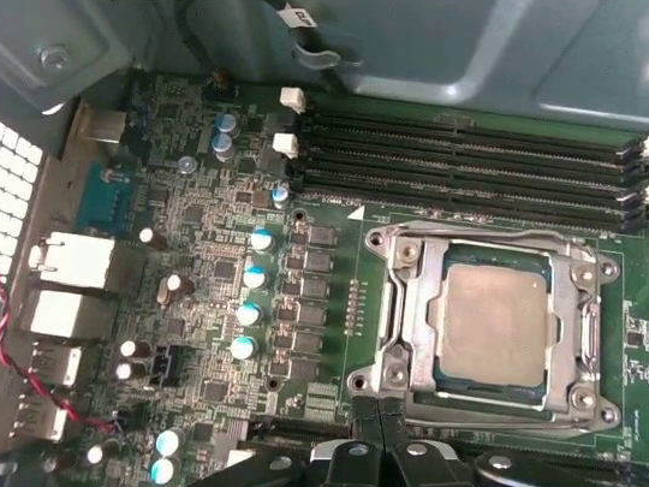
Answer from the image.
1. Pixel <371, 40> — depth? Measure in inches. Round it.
7 in
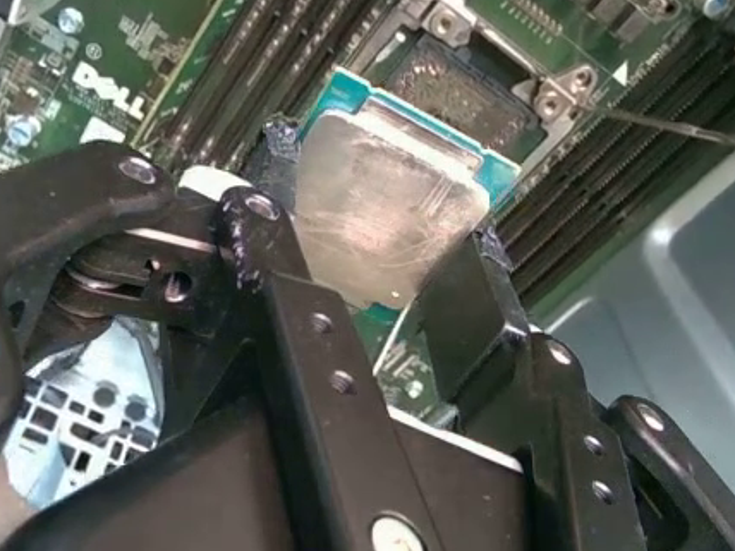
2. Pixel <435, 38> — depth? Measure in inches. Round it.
9 in
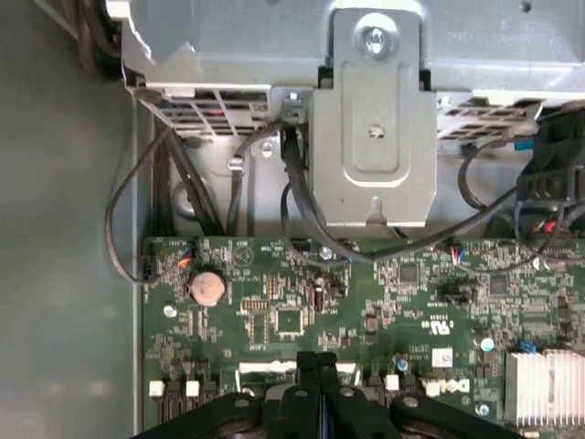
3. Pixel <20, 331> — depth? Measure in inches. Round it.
5 in
